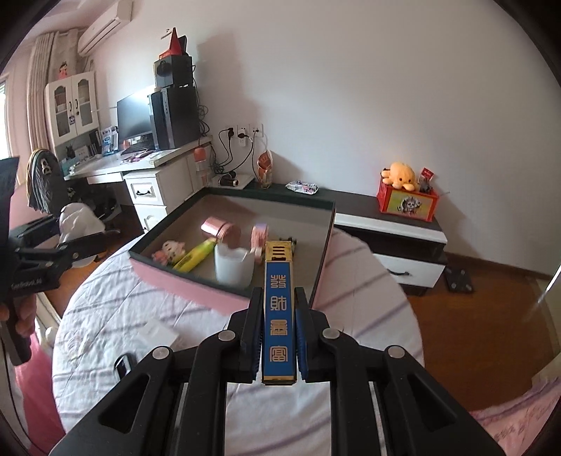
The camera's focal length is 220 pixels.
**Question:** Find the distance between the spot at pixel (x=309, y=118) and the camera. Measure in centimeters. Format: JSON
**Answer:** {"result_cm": 107.5}

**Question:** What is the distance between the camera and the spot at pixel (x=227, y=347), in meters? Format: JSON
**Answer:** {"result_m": 0.068}

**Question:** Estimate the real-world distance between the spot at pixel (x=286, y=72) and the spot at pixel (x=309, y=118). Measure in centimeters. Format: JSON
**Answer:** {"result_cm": 31.0}

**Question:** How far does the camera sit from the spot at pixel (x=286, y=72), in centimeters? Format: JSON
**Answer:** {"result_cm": 94.2}

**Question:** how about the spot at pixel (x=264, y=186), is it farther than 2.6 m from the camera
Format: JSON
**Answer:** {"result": false}

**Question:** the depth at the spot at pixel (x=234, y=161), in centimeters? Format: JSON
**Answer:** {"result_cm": 134.2}

